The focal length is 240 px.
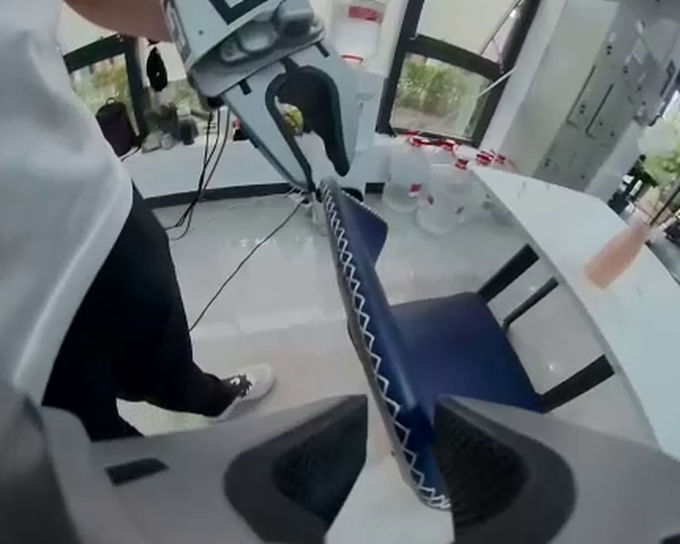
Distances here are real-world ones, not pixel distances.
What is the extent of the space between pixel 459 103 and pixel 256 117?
219.2 cm

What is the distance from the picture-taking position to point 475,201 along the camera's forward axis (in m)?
1.353

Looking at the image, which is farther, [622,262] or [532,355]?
[532,355]

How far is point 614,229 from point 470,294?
1.729ft

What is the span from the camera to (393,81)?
1.336 meters

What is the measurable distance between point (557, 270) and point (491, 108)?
204.2cm

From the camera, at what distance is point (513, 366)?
0.496 metres

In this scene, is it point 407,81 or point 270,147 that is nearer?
point 270,147

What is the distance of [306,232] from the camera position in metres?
1.392

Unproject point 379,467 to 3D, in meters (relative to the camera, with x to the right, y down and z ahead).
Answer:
(0.100, 0.674, 0.673)

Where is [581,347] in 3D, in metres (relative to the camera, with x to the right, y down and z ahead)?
(1.386, 0.459, 0.900)

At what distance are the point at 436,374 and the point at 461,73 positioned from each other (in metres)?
2.131

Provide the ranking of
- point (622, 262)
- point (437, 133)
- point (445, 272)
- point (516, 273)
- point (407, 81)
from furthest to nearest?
point (437, 133), point (407, 81), point (445, 272), point (516, 273), point (622, 262)

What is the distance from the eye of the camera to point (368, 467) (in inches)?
26.57

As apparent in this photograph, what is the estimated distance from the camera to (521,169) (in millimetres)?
1331

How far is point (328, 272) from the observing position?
1.215 meters

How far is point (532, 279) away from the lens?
125.4 centimetres

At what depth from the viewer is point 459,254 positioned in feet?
4.501

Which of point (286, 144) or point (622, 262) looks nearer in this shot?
point (286, 144)

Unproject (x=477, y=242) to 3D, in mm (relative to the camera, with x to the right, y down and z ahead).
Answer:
(950, -220, 1469)

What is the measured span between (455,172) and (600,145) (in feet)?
4.498

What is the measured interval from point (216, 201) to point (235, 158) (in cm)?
32.2

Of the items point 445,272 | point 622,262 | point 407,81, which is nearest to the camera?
point 622,262
